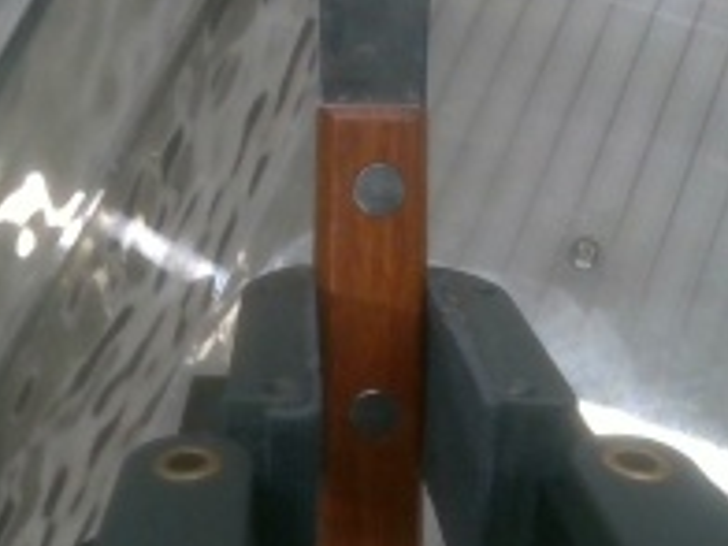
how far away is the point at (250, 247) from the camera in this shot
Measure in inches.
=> 7.7 inches
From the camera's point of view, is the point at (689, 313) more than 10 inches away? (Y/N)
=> N
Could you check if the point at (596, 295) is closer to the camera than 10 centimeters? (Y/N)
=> N
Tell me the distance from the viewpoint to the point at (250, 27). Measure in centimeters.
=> 14.9 centimeters
